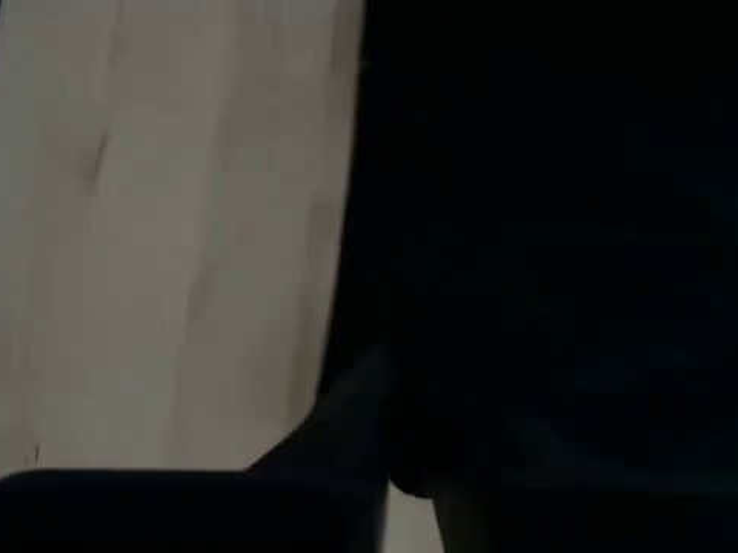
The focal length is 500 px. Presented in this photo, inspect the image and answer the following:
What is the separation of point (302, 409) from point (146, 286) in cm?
8.2

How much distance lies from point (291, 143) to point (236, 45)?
52mm

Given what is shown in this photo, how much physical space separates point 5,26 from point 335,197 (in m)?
0.164

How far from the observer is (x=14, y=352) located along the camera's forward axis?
0.645 ft

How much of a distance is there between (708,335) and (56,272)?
0.846 feet

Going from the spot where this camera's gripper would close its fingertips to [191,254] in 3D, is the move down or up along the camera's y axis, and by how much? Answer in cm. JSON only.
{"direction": "up", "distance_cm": 2.8}

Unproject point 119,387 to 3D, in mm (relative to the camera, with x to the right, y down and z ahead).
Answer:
(-101, 45, 199)

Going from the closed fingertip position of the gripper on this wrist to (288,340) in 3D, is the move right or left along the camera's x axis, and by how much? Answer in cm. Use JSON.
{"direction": "left", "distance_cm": 4.1}

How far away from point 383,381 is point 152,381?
14.7 cm

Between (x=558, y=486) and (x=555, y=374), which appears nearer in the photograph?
(x=558, y=486)

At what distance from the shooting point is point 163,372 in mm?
201

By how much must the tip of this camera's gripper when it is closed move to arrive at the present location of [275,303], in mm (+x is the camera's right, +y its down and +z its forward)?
(-47, -8, 99)

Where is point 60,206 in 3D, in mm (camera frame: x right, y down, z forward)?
(-130, -29, 206)

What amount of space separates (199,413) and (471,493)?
0.513ft

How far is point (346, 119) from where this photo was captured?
0.220m

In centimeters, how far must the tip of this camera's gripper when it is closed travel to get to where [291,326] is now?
10.6

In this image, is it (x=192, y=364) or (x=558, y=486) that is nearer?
(x=558, y=486)

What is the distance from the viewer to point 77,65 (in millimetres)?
214

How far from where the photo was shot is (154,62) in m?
0.217

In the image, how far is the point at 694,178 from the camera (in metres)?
0.198

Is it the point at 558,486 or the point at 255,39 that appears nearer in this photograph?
the point at 558,486

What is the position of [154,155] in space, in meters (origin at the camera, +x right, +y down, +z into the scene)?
(-0.092, -0.052, 0.212)

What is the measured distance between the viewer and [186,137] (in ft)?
0.703

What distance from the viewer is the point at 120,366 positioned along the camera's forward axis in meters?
0.200

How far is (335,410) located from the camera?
0.239 ft
